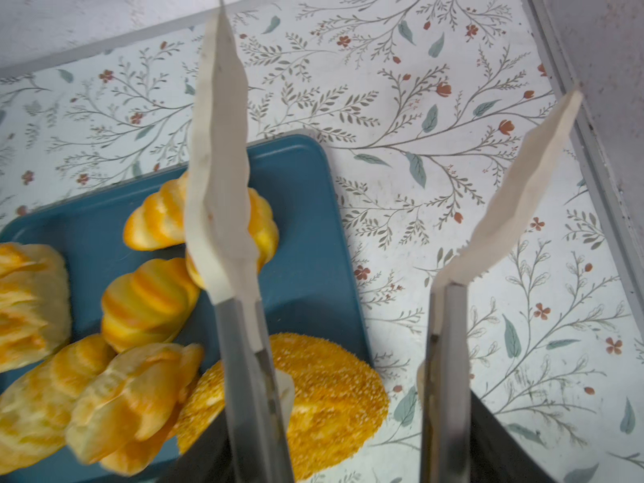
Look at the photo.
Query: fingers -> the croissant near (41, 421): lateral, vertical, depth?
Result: 10.3 inches to the left, 5.7 inches down and 3.0 inches forward
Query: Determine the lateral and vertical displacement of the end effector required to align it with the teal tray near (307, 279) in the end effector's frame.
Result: 1.8 inches to the left and 2.6 inches down
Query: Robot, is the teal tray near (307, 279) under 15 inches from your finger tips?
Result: yes
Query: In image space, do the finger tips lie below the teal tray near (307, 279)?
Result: yes
